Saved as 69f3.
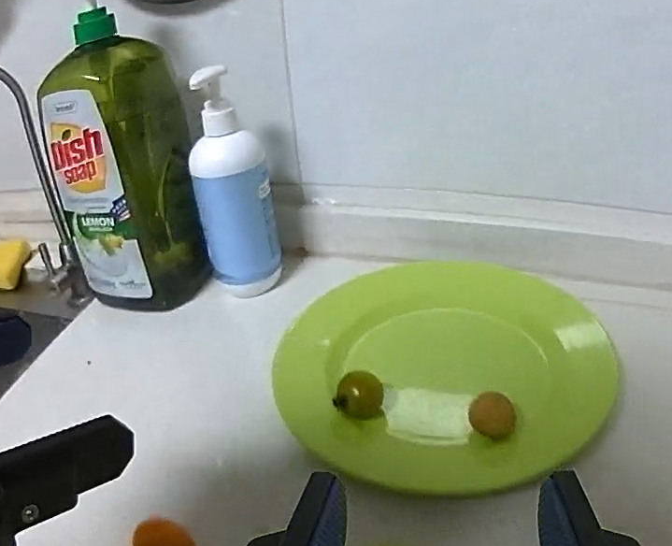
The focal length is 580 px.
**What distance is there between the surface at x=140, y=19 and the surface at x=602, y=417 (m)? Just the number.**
0.497

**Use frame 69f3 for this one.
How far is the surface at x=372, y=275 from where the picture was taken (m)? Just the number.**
0.449

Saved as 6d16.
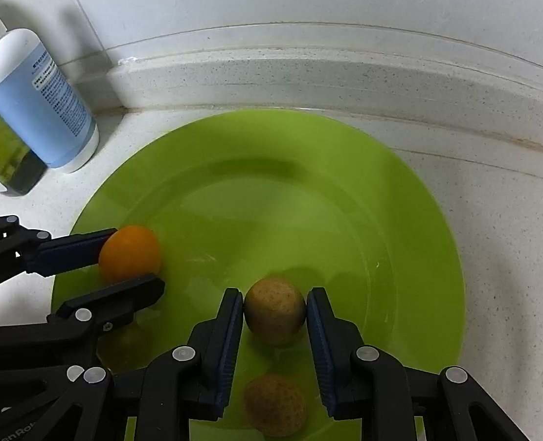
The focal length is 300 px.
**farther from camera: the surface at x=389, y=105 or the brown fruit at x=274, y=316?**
surface at x=389, y=105

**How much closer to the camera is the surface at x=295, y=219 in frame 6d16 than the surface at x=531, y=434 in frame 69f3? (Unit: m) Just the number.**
0.143

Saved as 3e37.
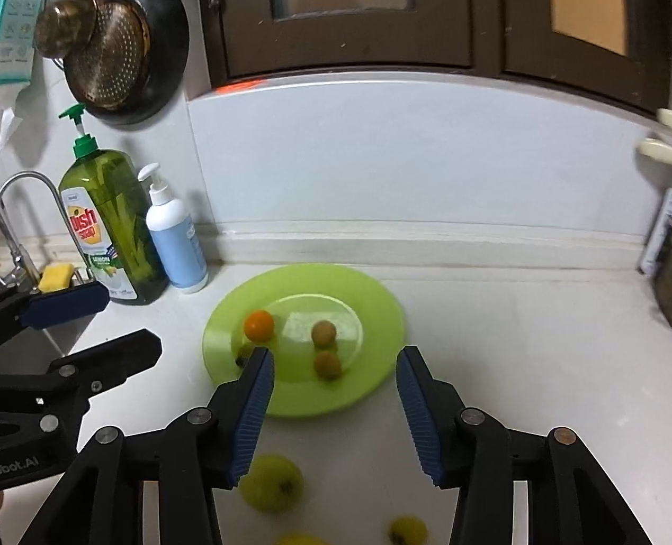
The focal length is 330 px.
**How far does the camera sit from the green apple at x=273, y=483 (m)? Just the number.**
0.194

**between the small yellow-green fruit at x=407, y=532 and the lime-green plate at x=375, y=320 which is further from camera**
lime-green plate

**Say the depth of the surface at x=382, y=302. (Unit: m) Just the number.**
0.372

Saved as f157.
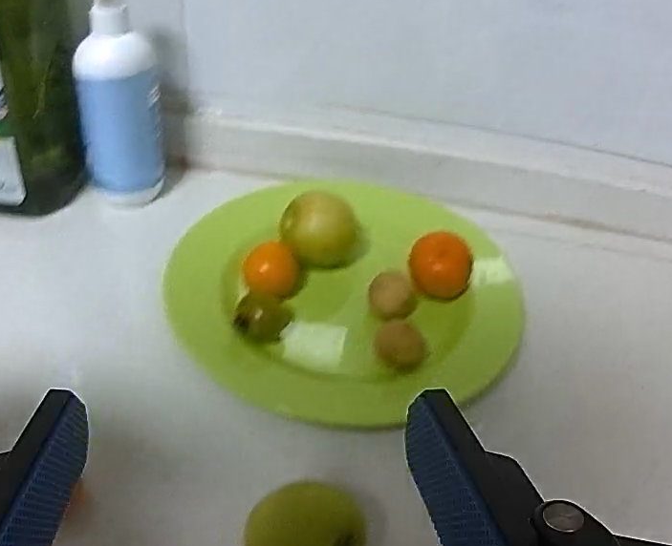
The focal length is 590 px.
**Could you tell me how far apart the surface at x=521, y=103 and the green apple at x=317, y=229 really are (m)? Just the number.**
0.201

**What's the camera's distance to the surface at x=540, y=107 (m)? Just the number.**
0.431

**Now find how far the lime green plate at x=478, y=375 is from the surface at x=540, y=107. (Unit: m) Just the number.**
0.234

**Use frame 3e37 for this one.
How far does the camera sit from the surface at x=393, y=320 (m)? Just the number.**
0.347

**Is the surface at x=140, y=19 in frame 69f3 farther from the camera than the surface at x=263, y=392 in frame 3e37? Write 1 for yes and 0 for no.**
1

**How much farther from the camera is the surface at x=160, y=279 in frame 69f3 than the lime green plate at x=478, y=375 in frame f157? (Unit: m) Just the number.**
0.154

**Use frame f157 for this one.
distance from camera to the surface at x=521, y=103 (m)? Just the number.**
0.432

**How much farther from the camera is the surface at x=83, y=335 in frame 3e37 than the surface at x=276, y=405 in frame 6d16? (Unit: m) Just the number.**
0.274

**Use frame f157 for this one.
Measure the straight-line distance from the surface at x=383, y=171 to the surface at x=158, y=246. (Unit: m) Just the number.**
0.189

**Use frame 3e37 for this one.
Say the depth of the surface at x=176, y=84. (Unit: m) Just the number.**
0.327

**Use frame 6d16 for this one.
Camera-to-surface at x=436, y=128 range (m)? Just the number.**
0.182

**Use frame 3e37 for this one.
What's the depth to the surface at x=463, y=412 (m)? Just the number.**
0.074

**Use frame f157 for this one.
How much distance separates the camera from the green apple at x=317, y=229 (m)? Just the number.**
0.363

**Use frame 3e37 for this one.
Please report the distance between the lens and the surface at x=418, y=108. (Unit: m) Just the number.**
0.334

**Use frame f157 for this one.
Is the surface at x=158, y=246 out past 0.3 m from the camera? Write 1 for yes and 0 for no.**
1

